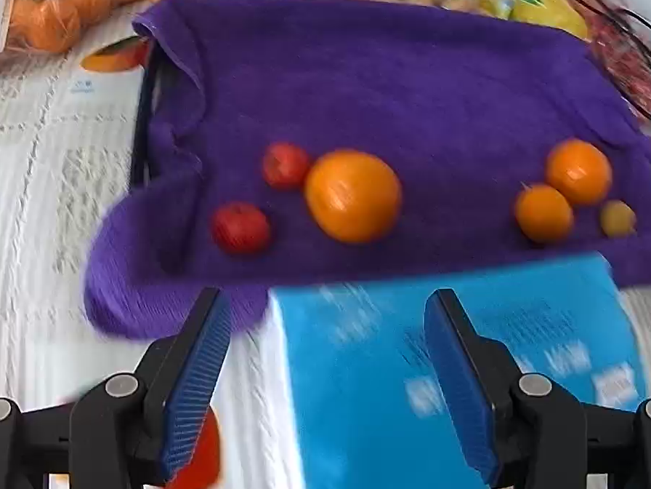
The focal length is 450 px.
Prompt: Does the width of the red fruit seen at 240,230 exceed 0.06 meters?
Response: no

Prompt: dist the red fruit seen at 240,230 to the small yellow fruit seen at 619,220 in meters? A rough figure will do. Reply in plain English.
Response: Measured point to point, the red fruit seen at 240,230 and the small yellow fruit seen at 619,220 are 0.23 meters apart.

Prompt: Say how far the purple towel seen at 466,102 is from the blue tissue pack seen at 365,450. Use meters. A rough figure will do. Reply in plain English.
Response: As the crow flies, the purple towel seen at 466,102 to the blue tissue pack seen at 365,450 is 0.25 meters.

